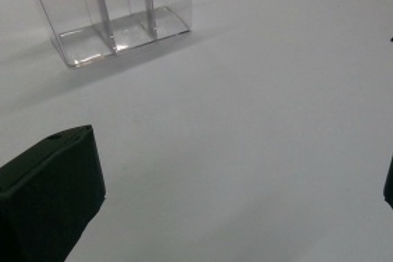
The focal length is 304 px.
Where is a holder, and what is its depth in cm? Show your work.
Location: (117, 28)
Edges: (50, 33), (180, 33)
Size in the image = 180 − 50 = 130 px
True size ≈ 11.6 cm
Depth = focal length × true size / size in the image = 304 × 11.6 / 130 = 27.1 cm
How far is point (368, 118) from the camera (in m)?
0.253
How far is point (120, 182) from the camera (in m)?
0.198
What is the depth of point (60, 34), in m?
0.238
